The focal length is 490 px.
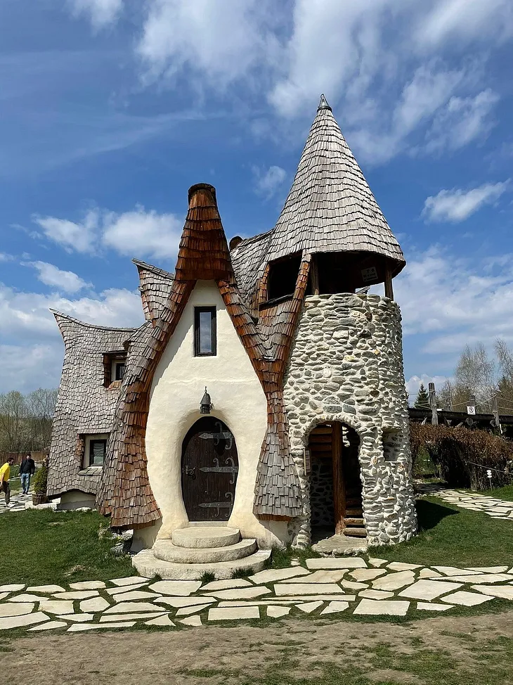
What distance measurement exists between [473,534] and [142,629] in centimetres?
719

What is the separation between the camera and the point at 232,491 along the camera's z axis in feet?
31.4

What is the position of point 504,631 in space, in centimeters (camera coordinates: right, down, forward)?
(258, 300, 504)

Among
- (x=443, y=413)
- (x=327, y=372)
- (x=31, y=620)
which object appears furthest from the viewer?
(x=443, y=413)

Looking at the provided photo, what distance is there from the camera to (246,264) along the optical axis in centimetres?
1284

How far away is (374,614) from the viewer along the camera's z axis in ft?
19.0

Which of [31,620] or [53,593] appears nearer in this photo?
[31,620]

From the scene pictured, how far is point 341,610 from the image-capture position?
19.6 ft

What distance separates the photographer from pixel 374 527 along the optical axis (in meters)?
9.19

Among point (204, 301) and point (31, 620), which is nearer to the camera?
point (31, 620)

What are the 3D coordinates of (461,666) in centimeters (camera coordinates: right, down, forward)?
(177, 280, 420)

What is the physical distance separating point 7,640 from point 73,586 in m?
2.19

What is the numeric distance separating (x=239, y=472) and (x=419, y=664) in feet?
17.7

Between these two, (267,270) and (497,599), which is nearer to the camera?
(497,599)

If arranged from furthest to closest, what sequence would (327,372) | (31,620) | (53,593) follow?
1. (327,372)
2. (53,593)
3. (31,620)

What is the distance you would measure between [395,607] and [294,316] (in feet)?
17.8

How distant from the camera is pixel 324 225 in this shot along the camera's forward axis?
10336 mm

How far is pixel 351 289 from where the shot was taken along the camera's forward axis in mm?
12891

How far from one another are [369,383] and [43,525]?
931 cm

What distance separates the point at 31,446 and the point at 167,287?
46.6 m

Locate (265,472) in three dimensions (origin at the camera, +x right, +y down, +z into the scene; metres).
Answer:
(0.17, 2.39, 8.95)

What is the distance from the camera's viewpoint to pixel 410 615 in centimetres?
570

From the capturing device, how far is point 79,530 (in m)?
11.7
